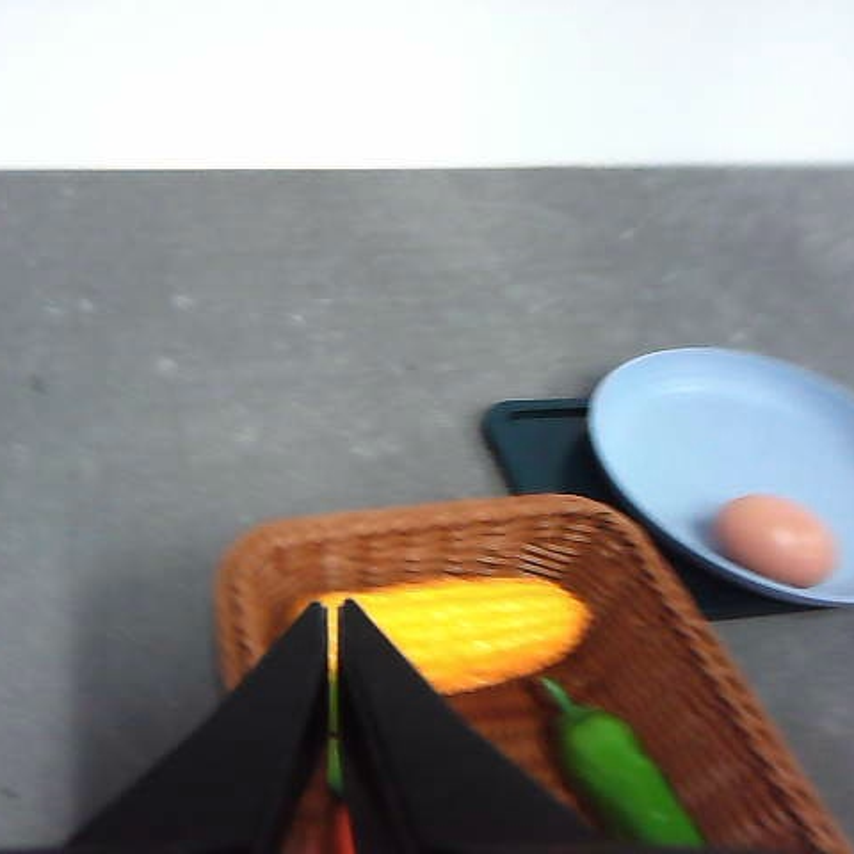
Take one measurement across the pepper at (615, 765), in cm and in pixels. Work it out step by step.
Actual span ≈ 2.9 cm
Edges: (580, 790), (641, 748)
Apparent span = sqrt((641 - 580)^2 + (790 - 748)^2) = 74 px
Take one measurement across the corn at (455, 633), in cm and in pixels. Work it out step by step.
Actual span ≈ 4.6 cm
Edges: (450, 579), (462, 690)
Apparent span = sqrt((462 - 450)^2 + (690 - 579)^2) = 112 px
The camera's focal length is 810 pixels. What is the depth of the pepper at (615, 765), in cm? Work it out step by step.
Distance from the camera = focal length * actual span / apparent span = 810 * 2.9 / 74 = 31.7 cm
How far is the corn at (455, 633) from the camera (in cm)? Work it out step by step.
Distance from the camera = focal length * actual span / apparent span = 810 * 4.6 / 112 = 33.3 cm
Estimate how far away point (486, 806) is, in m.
0.07
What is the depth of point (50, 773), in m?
0.33
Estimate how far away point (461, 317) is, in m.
0.61
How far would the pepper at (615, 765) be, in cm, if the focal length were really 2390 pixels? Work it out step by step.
Distance from the camera = focal length * actual span / apparent span = 2390 * 2.9 / 74 = 93.7 cm
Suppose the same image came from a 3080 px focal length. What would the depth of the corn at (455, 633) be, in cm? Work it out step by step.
Distance from the camera = focal length * actual span / apparent span = 3080 * 4.6 / 112 = 126.5 cm
